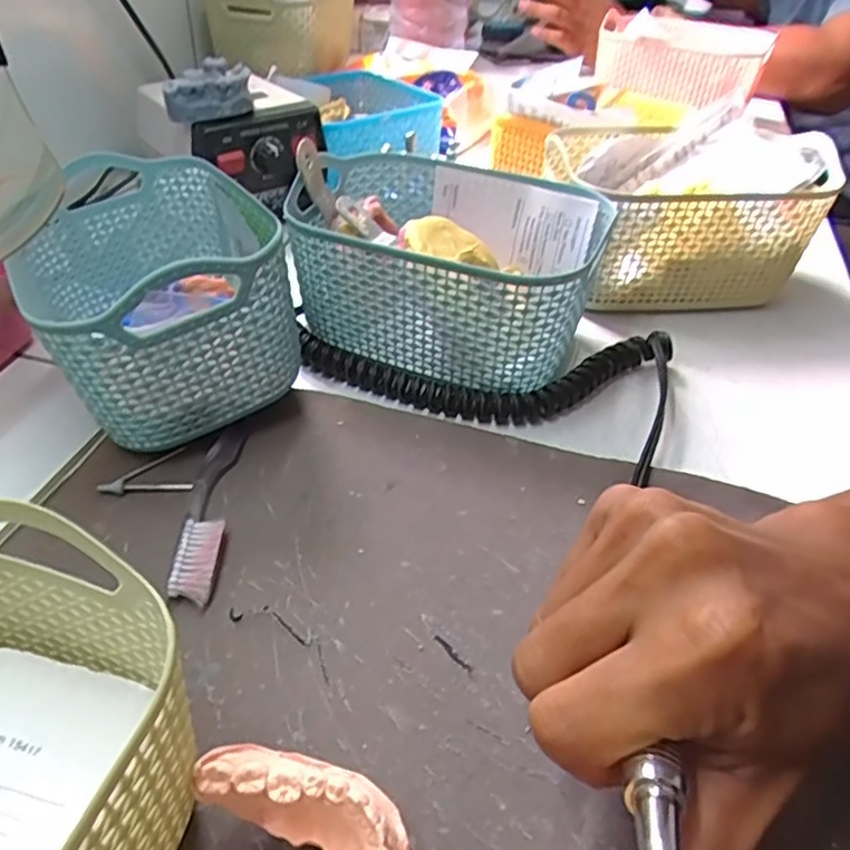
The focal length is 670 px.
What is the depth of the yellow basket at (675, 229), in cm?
45.4
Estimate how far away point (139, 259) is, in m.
0.306
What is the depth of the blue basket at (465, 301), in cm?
38.7
